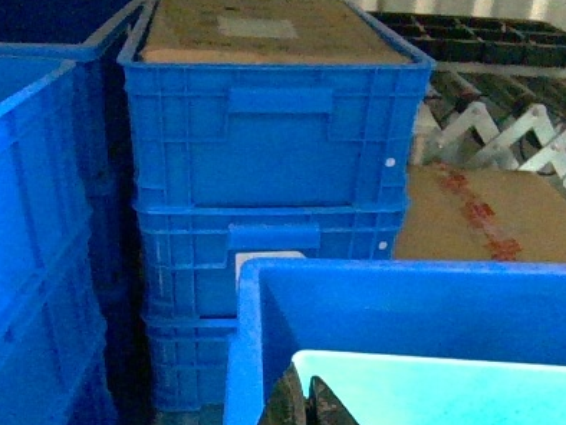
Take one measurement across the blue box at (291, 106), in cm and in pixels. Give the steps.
Physical size ~ 29.6 cm
Edges: (130, 106), (418, 106)
Apparent size = 418 - 130 = 288 px
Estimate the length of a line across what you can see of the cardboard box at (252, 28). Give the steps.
Physical size ~ 28.3 cm
Edges: (151, 27), (374, 30)
Apparent size = sqrt((374 - 151)**2 + (30 - 27)**2) = 223 px
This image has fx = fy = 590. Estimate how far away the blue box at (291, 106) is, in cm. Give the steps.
Depth = focal length * physical size / apparent size = 590 * 29.6 / 288 = 60.6 cm
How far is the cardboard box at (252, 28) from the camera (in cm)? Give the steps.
Depth = focal length * physical size / apparent size = 590 * 28.3 / 223 = 74.9 cm
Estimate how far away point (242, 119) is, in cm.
59.2
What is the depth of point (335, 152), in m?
0.624
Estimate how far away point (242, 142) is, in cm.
60.6
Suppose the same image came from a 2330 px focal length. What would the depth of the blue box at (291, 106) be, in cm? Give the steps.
Depth = focal length * physical size / apparent size = 2330 * 29.6 / 288 = 239.5 cm
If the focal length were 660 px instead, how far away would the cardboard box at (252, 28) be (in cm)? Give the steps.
Depth = focal length * physical size / apparent size = 660 * 28.3 / 223 = 83.8 cm
